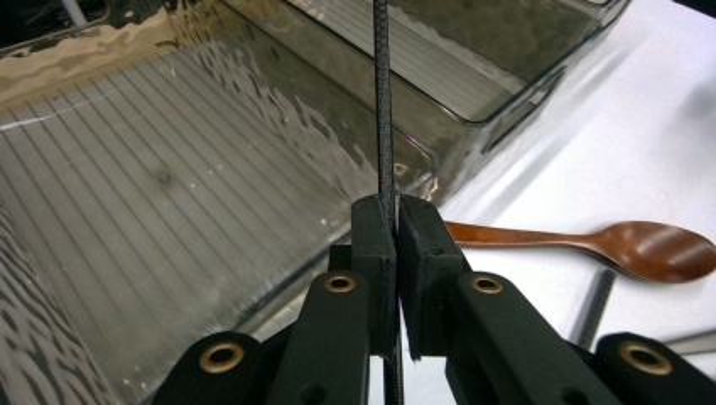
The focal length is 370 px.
- Find the depth of the point at (423, 228).
- Approximately 8.8 centimetres
- Determine whether the point at (605, 118) is located at a distance greater than 10 centimetres from the camera.
- Yep
- Depth reading at the point at (605, 284)?
- Approximately 21.3 centimetres
